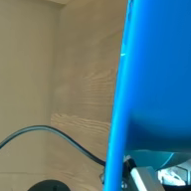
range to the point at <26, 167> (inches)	45.8
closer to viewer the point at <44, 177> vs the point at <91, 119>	point at <91, 119>
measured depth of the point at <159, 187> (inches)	13.6
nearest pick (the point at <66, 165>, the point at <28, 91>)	point at <66, 165>
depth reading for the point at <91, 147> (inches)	31.8
